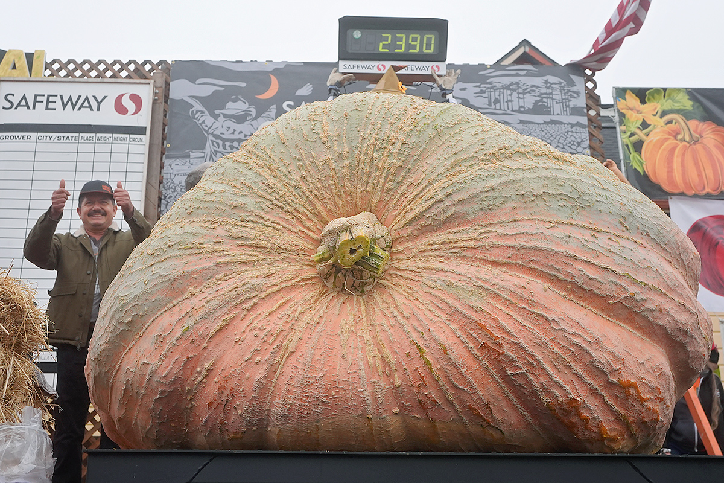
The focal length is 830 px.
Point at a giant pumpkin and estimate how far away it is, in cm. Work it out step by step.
Pixel: (399, 297)
Edges: (104, 305), (694, 288)
Span in the image = sqrt((694 - 104)^2 + (305 - 288)^2) = 590 px
Physical span ≈ 167.0 cm
Depth = focal length * physical span / span in the image = 830 * 167.0 / 590 = 234.9 cm
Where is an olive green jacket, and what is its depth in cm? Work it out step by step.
Pixel: (79, 271)
Edges: (50, 343), (136, 210)
Span in the image = sqrt((136 - 50)^2 + (343 - 210)^2) = 158 px
Physical span ≈ 65.8 cm
Depth = focal length * physical span / span in the image = 830 * 65.8 / 158 = 345.7 cm
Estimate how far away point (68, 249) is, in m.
3.544
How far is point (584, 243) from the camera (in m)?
2.338
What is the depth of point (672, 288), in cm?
238.1
